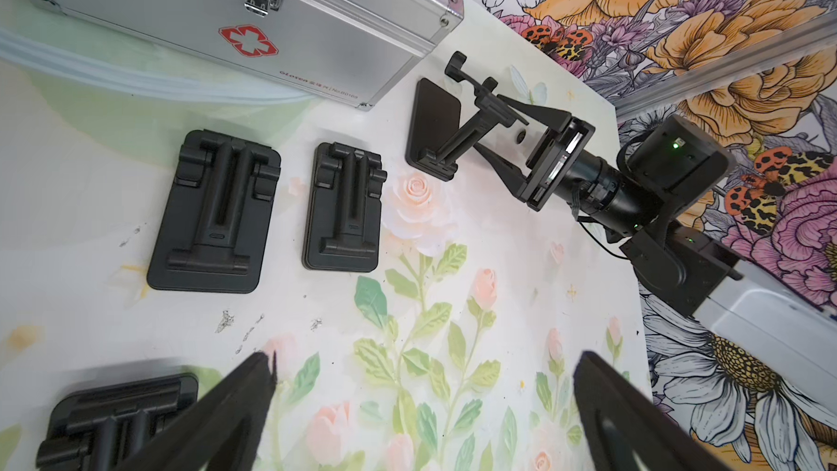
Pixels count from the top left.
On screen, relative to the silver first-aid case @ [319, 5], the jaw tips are lower.
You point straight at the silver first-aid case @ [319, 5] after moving 0.073 meters left and 0.097 meters up.
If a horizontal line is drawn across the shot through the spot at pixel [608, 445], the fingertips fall above it.
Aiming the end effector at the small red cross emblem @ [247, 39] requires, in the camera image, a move up.
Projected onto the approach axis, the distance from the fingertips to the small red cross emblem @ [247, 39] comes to 0.207 meters.
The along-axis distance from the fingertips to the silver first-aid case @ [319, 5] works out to 0.185 meters.
